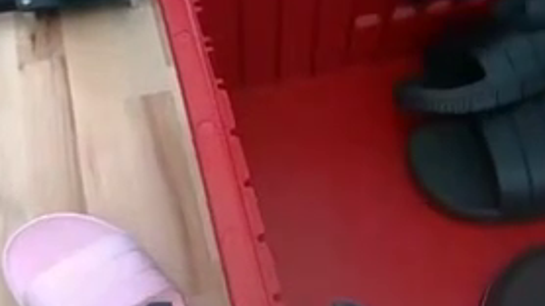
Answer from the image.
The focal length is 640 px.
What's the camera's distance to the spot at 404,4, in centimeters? Close to 55.1 cm.
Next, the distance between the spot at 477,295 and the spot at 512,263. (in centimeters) Just about 3.6 cm.
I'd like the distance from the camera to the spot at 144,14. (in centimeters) Approximately 64.7 cm.
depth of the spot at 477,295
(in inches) I'd estimate 20.0 in.
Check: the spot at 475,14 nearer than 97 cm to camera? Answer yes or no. yes
